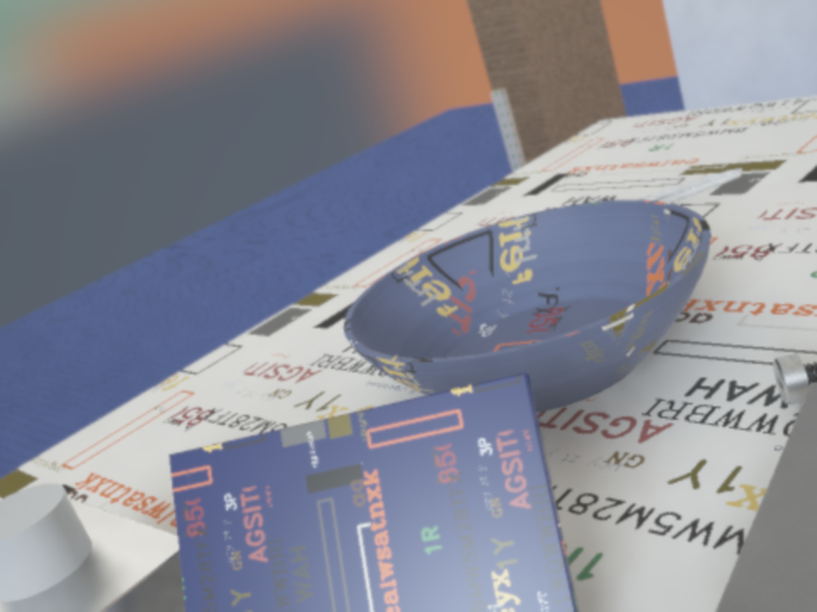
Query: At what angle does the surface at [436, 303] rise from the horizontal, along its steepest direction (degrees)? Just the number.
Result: 51
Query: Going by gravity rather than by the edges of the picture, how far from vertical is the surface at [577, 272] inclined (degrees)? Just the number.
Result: 42
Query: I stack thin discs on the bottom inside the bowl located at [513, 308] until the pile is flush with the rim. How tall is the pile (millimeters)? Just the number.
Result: 35
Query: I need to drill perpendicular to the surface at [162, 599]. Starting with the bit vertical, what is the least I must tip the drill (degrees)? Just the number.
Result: 90
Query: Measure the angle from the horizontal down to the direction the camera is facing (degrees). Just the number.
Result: 20
